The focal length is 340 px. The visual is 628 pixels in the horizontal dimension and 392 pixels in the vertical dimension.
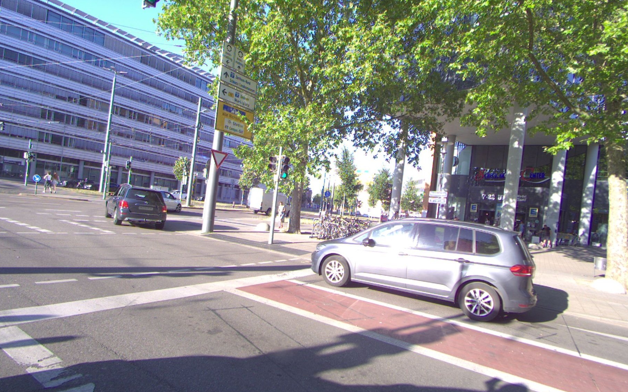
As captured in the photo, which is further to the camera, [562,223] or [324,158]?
[562,223]

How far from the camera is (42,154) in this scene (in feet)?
166

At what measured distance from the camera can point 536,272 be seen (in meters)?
5.65

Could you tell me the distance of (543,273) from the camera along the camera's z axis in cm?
582

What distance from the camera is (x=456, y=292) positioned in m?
6.11

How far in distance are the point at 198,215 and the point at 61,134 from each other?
134 ft

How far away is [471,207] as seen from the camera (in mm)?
34990

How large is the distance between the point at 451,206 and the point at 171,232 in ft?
108

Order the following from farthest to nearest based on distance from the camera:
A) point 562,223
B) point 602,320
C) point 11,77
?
point 11,77 → point 562,223 → point 602,320

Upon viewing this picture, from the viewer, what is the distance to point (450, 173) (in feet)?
115

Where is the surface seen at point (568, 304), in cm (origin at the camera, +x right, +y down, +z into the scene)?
(595, 244, 801)

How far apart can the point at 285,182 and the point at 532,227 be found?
25446mm

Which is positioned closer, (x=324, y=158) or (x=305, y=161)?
(x=324, y=158)

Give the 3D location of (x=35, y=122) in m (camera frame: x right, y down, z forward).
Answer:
(-39.81, -10.15, 48.90)

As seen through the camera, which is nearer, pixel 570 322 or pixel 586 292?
pixel 570 322

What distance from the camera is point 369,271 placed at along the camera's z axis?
6.87 meters

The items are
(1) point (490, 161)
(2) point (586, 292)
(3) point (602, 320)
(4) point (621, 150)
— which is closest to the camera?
(3) point (602, 320)

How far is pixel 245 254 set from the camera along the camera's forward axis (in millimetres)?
10287

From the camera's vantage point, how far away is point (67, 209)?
17.1 metres

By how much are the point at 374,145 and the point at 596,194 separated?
90.0 ft

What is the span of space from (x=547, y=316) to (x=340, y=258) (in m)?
4.27

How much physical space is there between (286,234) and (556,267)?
12989mm

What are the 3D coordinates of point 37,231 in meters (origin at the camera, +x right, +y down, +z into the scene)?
(-7.81, 0.97, 9.54)
